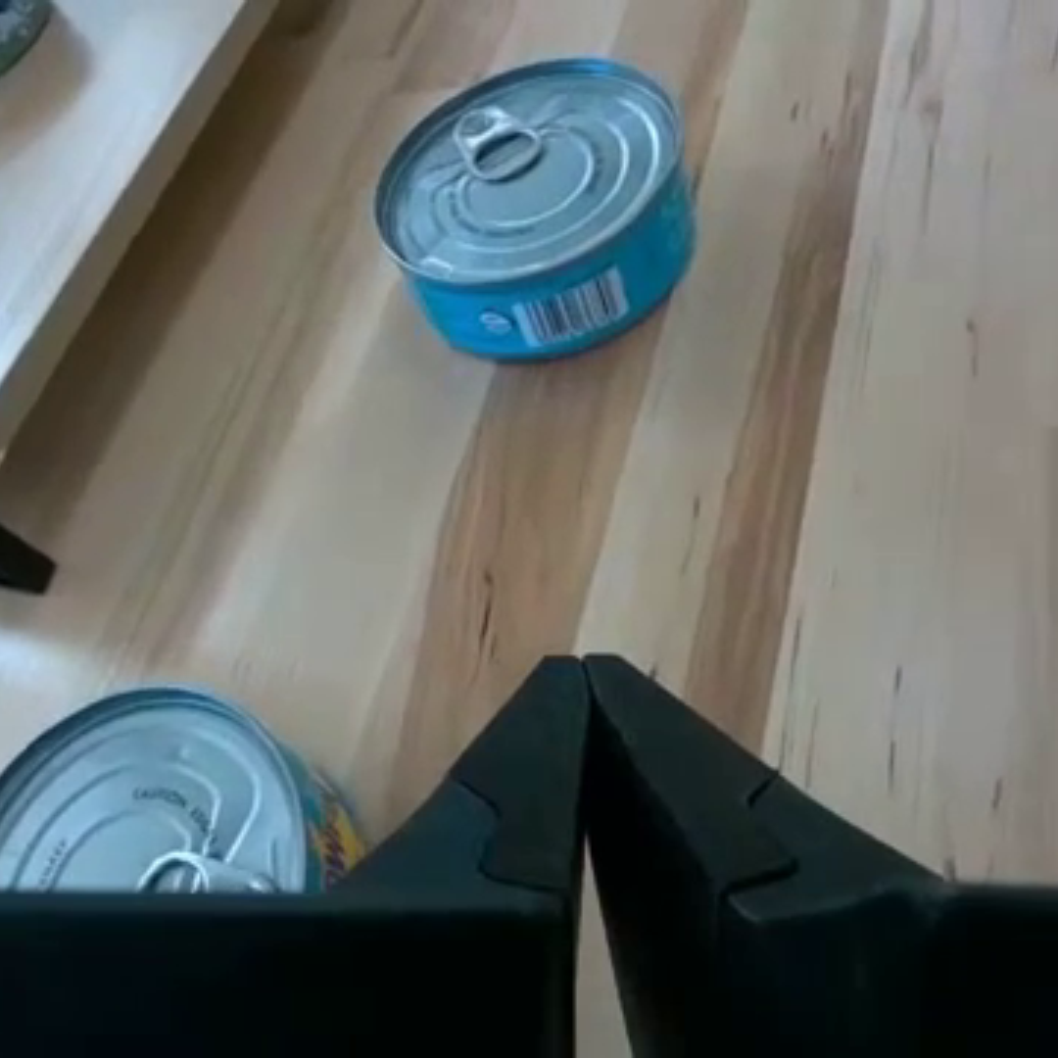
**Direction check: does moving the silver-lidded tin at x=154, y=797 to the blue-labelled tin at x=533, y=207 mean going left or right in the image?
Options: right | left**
right

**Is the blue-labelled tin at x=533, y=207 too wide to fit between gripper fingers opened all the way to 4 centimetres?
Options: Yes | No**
Yes

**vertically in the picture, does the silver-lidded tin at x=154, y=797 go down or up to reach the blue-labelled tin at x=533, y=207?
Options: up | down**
up

